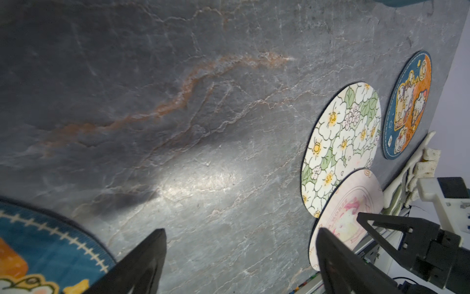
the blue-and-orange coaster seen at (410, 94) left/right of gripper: Right
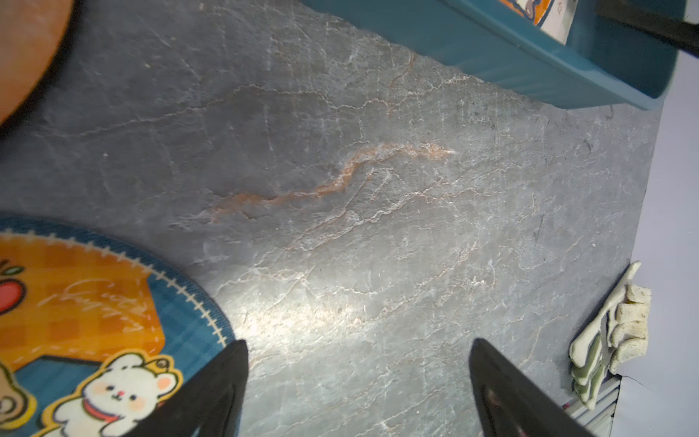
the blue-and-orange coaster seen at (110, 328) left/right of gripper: Left
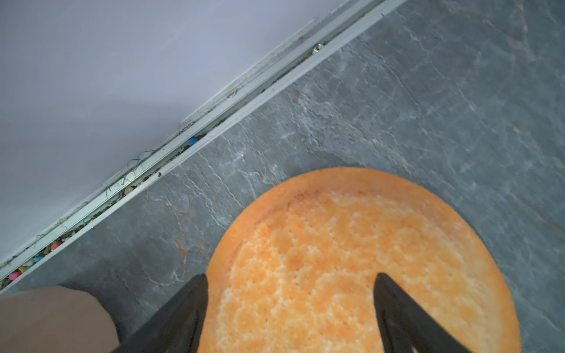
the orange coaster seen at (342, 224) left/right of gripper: Right
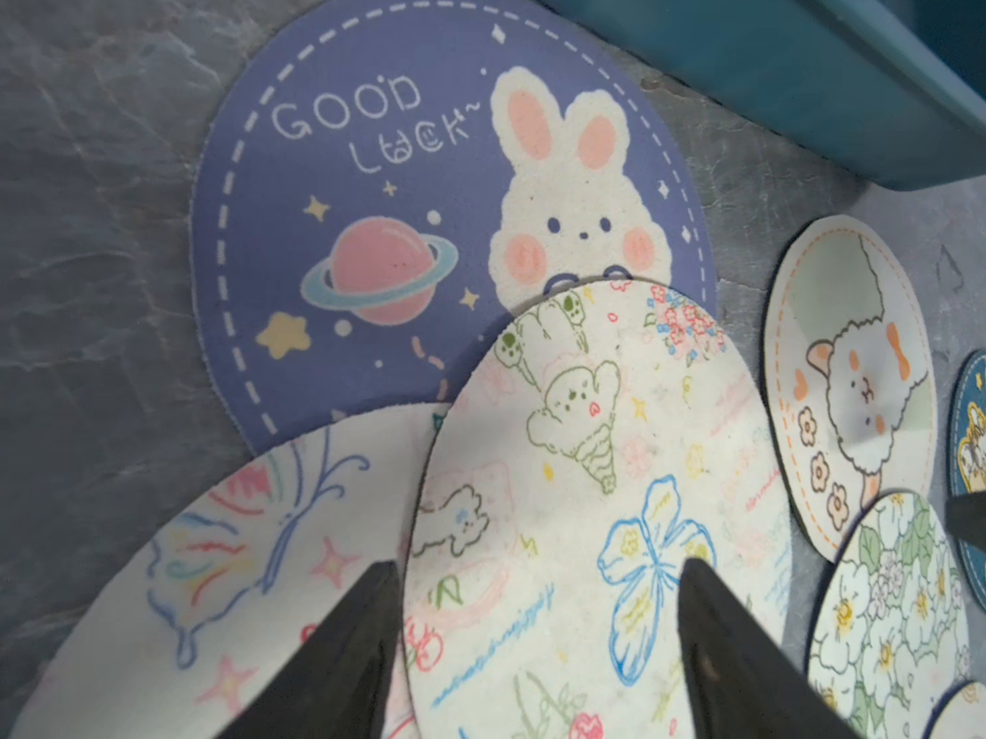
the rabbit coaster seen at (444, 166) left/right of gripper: Left
